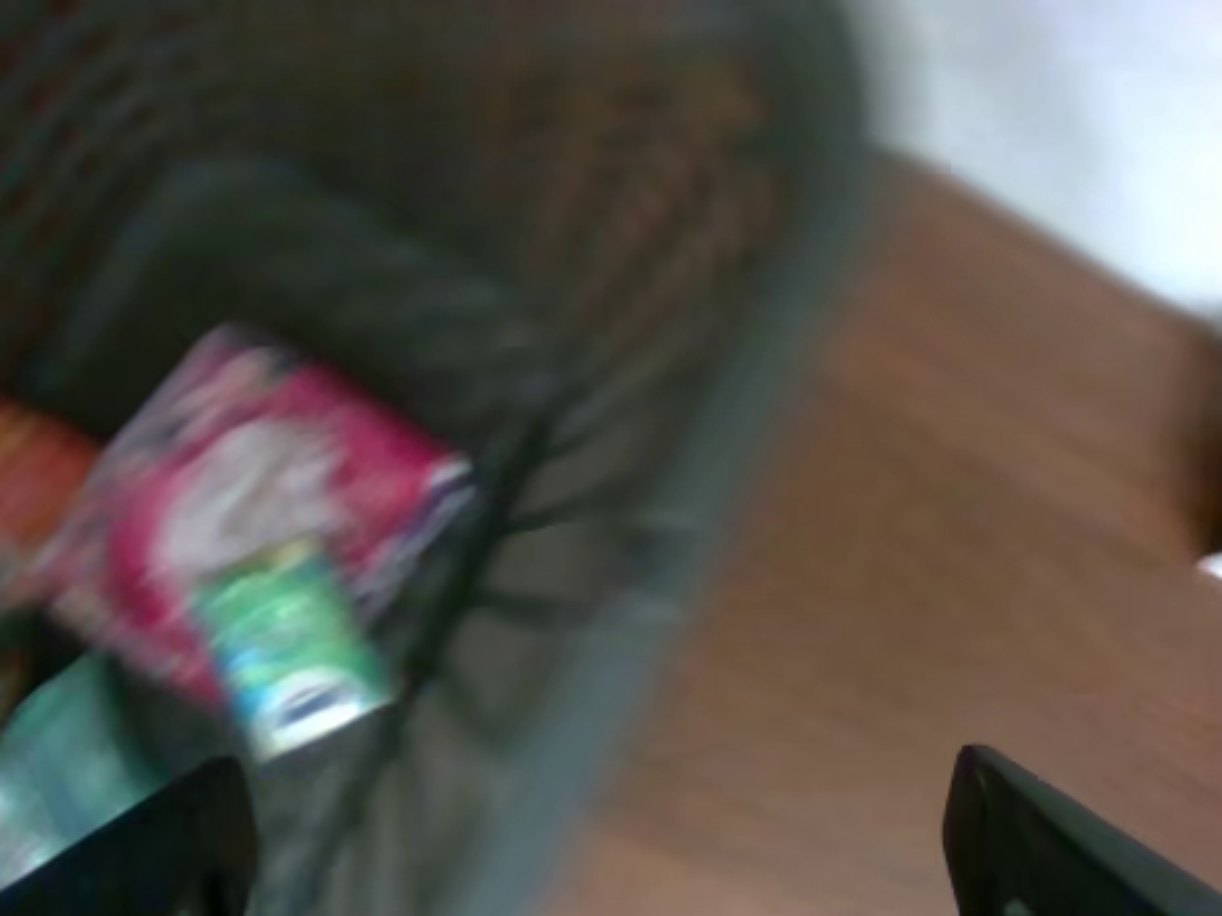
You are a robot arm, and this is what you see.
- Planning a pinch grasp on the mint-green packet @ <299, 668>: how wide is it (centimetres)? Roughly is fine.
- 5 centimetres
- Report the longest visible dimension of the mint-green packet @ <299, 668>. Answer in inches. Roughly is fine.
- 3 inches
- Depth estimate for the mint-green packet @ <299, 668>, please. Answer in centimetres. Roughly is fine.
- 33 centimetres
